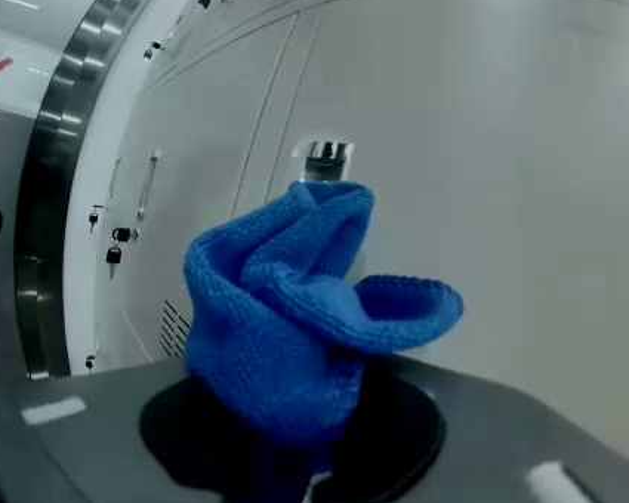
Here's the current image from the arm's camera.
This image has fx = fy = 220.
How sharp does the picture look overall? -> Rather soft and slightly blurry.
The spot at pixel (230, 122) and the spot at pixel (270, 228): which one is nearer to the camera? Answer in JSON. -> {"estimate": "spot at pixel (270, 228)"}
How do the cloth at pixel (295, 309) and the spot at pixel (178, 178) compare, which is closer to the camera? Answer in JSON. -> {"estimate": "cloth at pixel (295, 309)"}
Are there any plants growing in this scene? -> No, there are no plants in view.
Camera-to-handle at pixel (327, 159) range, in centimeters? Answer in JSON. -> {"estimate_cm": 12.5}
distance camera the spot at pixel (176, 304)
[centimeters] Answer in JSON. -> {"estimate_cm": 20.5}
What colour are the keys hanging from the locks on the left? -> The keys look black.
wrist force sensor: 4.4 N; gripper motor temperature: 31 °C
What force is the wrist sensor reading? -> The wrist force sensor reads 4.4 N.
